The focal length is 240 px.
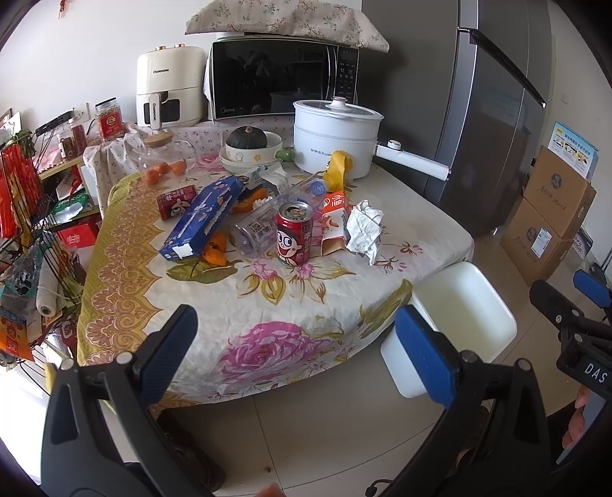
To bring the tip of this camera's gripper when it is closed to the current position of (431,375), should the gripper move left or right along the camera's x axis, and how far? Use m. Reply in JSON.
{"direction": "right", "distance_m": 0.053}

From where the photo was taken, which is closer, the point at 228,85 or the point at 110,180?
the point at 228,85

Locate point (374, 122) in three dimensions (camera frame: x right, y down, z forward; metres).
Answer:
(0.186, -0.278, 0.483)

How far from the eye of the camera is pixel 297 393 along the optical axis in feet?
1.51

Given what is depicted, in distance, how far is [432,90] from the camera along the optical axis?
512 millimetres

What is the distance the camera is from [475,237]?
3.031 ft

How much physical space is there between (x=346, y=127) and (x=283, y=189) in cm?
20.4

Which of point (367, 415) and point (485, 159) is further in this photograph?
point (485, 159)

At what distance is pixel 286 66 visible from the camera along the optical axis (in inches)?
21.16

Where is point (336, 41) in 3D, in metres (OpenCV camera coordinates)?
(0.117, -0.581, 0.494)

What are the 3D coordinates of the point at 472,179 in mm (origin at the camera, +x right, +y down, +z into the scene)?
(593, -207, 606)

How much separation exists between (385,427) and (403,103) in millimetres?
961

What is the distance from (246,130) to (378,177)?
1.241ft

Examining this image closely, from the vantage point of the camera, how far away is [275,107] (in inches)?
24.73

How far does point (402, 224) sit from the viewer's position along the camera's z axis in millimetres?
449

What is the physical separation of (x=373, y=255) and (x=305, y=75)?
57.4 cm

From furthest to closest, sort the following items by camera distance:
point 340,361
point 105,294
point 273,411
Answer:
point 273,411 → point 340,361 → point 105,294

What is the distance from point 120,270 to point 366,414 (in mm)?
590

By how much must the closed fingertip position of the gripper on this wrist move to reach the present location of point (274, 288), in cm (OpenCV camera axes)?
(-2.9, 3.2, 19.0)

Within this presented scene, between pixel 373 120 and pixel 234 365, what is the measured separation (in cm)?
54.9

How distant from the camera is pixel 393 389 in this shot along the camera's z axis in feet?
1.51

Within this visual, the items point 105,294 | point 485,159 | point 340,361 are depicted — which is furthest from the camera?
point 485,159

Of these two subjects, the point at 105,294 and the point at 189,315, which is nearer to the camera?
the point at 189,315

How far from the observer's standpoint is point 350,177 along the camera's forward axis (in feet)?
1.83

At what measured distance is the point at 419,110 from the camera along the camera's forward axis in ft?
1.95

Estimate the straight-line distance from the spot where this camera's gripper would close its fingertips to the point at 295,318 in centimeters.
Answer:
16.5

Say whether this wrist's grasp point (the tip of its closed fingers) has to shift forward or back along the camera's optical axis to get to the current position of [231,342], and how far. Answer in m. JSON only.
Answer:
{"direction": "forward", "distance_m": 0.123}
